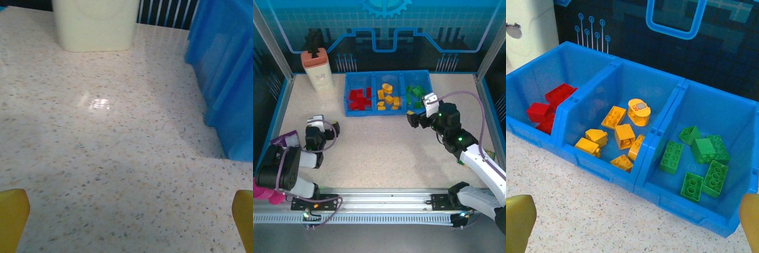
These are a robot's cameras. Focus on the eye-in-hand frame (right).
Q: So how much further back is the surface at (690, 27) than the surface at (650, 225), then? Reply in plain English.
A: The difference in camera distance, the surface at (690, 27) minus the surface at (650, 225), is 14.5 cm.
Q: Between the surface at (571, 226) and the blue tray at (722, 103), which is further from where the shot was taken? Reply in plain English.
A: Checking the blue tray at (722, 103) against the surface at (571, 226), the farther from the camera turns out to be the blue tray at (722, 103).
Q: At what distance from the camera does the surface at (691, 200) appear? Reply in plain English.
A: From the viewpoint of this photo, the surface at (691, 200) is 34.2 cm away.
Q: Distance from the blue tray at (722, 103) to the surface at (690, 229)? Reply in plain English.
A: The blue tray at (722, 103) lies at a distance from the surface at (690, 229) of about 24.1 cm.
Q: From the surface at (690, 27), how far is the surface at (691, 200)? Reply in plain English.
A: From the surface at (690, 27) to the surface at (691, 200) it is 37.7 cm.
